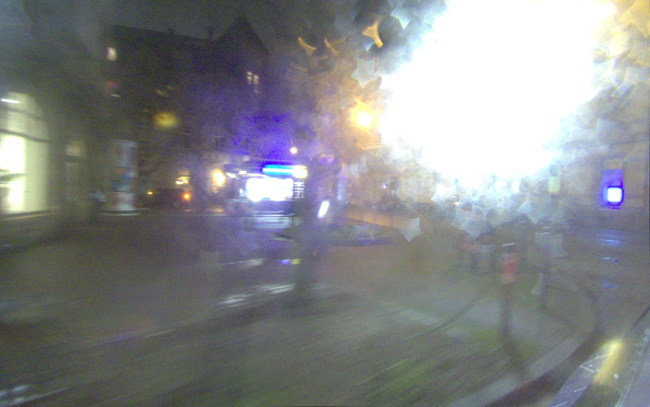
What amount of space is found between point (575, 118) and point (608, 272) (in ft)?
58.3

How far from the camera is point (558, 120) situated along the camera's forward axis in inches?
872

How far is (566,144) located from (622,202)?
14.4 feet

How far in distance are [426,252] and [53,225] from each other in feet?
32.5

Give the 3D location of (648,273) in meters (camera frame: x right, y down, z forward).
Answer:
(6.73, 1.45, 6.89)

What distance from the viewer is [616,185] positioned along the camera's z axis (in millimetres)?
18814

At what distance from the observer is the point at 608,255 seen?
29.8 ft

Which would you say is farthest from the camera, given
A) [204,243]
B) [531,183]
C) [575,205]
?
[531,183]

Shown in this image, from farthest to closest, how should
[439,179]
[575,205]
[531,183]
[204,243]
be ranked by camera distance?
[439,179]
[531,183]
[575,205]
[204,243]

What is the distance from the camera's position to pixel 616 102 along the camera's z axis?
61.0 ft

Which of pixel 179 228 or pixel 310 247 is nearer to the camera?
pixel 310 247

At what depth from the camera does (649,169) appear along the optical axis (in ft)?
55.5

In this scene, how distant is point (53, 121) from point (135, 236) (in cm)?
368

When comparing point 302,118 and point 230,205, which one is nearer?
point 302,118

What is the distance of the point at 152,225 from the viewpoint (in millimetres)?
12332

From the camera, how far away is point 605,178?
62.5 ft

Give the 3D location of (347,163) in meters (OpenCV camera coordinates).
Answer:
(4.44, -5.76, 55.35)

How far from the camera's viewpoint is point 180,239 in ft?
30.5

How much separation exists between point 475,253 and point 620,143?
58.2 ft

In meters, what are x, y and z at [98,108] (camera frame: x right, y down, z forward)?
(-7.56, -2.98, 11.44)

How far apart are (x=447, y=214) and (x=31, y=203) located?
1015 inches

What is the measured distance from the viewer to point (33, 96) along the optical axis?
323 inches

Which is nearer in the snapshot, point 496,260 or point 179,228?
point 496,260
